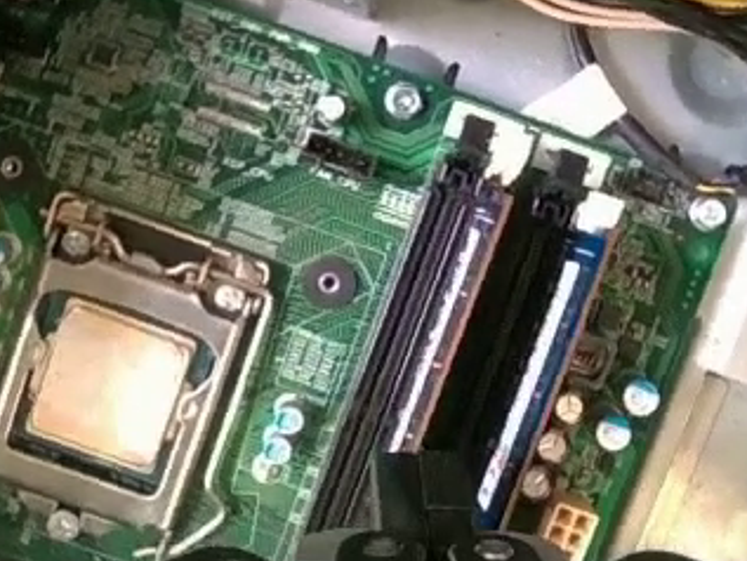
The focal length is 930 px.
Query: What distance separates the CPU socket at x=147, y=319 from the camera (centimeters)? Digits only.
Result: 20.5
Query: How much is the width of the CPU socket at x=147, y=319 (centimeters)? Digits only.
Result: 5.1
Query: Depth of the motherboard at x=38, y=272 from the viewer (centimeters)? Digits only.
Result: 20.5
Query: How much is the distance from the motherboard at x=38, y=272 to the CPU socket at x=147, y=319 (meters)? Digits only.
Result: 0.026
